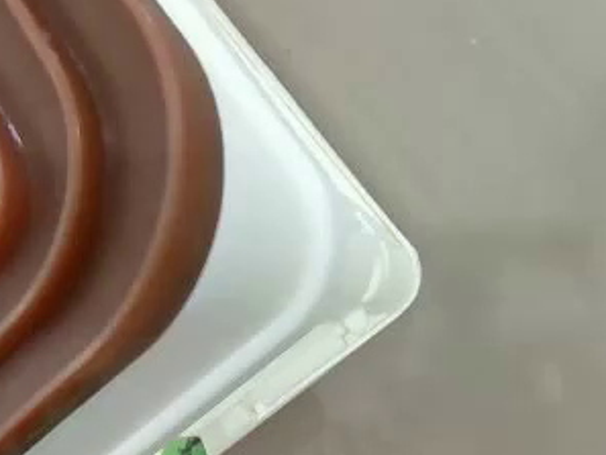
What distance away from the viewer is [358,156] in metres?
0.257

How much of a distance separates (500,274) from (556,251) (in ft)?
0.066

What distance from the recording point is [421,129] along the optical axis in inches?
9.94

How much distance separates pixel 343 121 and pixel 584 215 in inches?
3.54

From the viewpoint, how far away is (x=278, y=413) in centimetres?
25.4

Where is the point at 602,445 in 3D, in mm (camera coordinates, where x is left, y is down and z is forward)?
(-99, 74, 226)

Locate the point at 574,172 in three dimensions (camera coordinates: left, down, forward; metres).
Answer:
(-0.091, -0.019, 0.238)

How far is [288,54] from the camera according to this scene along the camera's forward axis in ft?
0.876

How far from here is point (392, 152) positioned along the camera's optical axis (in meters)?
0.254

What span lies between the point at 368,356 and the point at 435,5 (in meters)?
0.127

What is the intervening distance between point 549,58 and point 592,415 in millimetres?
124

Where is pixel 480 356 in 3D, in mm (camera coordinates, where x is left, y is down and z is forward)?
(-59, 43, 240)

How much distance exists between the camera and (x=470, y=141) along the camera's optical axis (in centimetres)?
24.8

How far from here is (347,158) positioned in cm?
25.7

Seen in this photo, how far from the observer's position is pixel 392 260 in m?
0.239

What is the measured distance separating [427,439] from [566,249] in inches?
3.13

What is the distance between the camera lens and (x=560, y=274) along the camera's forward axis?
236 mm
